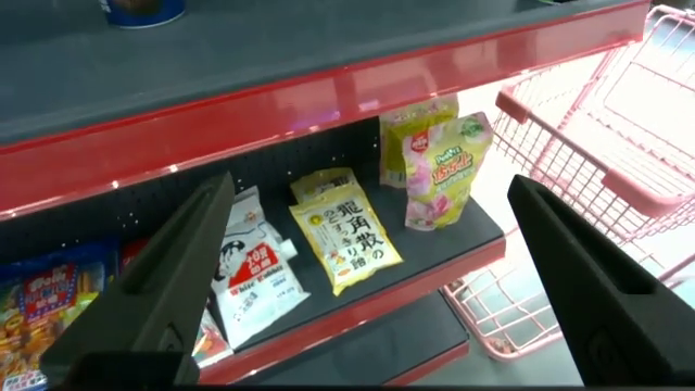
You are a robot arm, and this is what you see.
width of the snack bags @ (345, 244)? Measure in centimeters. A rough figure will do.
13 centimeters.

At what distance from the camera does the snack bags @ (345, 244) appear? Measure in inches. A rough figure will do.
24 inches.

